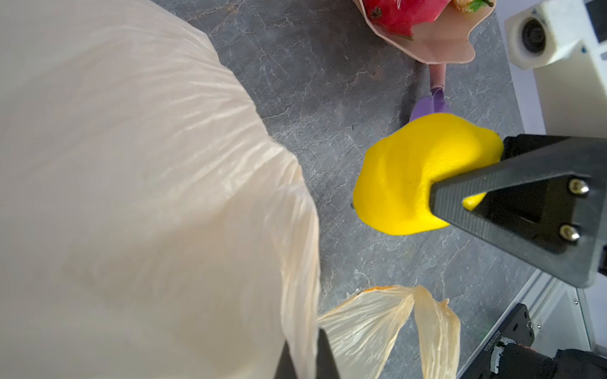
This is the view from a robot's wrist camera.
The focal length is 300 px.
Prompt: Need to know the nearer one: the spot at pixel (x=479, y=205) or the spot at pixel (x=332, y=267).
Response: the spot at pixel (x=479, y=205)

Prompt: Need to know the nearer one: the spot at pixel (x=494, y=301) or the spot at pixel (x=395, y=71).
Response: the spot at pixel (x=395, y=71)

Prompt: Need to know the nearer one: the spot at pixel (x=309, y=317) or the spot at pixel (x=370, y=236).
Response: the spot at pixel (x=309, y=317)

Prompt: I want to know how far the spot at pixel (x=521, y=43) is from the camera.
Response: 147 millimetres

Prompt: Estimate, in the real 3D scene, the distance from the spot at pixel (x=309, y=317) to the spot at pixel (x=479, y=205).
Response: 106 millimetres

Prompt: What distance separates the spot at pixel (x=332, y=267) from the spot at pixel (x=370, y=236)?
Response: 61 millimetres

